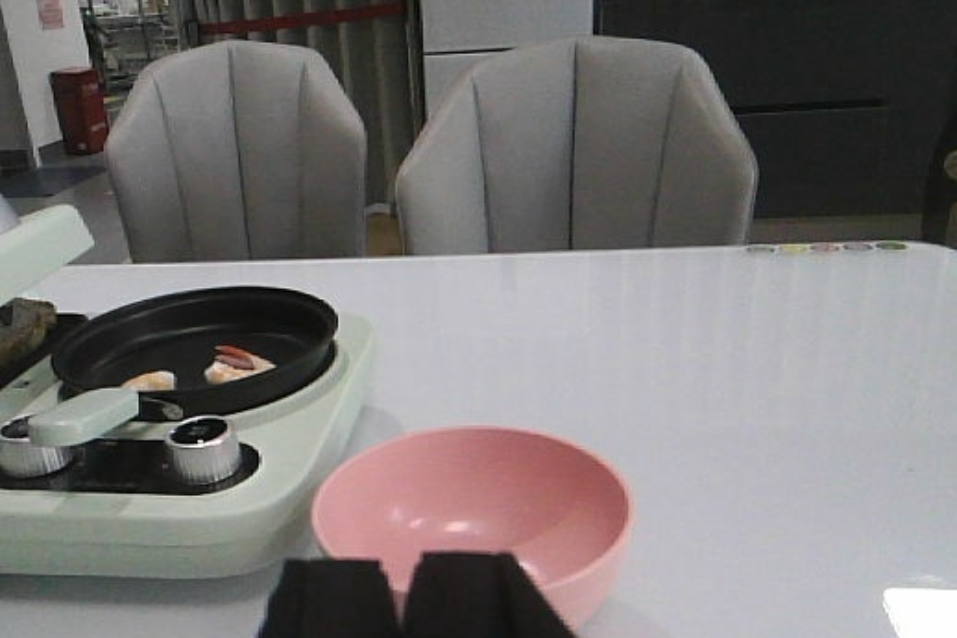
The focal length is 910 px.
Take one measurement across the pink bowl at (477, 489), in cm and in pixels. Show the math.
Physical span ≈ 13.0 cm
Edge pixels: (314, 501), (627, 535)
Apparent span = √((627 − 314)² + (535 − 501)²) = 315 px
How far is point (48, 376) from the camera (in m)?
0.542
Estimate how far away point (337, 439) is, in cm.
47.0
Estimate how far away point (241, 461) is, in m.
0.421
